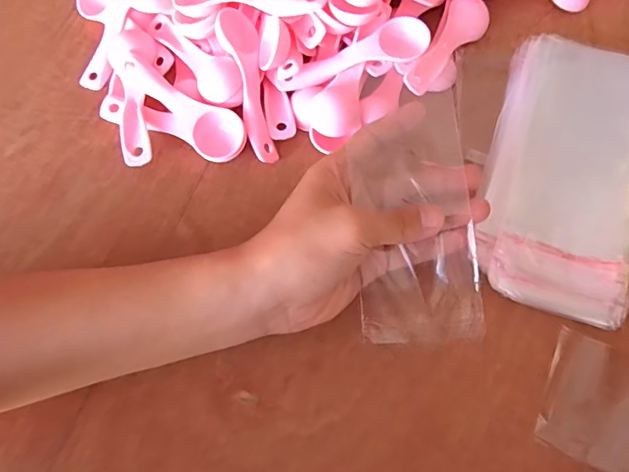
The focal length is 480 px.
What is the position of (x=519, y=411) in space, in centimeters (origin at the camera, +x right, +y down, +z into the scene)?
(12.6, 10.6, 29.8)

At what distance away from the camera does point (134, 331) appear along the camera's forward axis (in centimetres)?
25.3

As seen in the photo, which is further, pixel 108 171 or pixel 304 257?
pixel 108 171

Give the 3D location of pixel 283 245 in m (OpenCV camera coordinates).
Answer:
(-0.016, 0.004, 0.252)

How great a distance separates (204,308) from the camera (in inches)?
10.00

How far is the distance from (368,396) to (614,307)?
0.530 feet

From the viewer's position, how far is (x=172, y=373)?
30.8 centimetres

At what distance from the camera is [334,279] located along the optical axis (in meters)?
0.255

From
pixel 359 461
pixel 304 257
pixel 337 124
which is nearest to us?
pixel 304 257

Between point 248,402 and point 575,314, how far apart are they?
8.27 inches

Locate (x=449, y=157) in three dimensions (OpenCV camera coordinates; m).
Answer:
(0.083, -0.049, 0.293)

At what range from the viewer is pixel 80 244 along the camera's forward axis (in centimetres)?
33.8

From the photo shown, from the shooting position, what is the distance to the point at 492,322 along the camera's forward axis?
0.317 meters

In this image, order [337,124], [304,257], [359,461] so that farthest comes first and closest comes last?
[337,124] > [359,461] > [304,257]

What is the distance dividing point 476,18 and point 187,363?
340 mm

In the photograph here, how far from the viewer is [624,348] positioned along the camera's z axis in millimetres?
308

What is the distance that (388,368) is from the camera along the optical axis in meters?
0.306

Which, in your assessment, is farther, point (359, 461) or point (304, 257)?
point (359, 461)

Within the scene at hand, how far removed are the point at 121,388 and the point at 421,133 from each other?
246mm

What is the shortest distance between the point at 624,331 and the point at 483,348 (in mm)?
94

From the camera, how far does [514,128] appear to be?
34.3 centimetres

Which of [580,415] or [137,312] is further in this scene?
[580,415]

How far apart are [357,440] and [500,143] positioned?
0.222 meters
